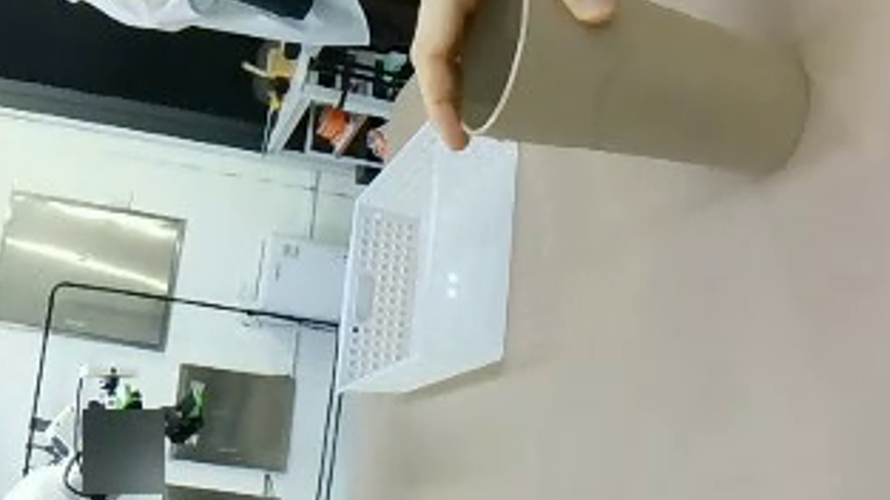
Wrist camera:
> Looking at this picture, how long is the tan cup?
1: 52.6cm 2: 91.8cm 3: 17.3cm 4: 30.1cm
3: 17.3cm
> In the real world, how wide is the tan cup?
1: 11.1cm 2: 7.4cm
2: 7.4cm
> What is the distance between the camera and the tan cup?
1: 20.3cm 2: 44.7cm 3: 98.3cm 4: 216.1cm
2: 44.7cm
